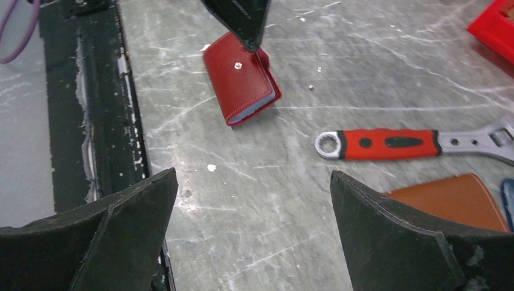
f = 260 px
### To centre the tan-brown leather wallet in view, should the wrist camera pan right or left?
right

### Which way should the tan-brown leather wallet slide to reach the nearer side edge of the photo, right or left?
right

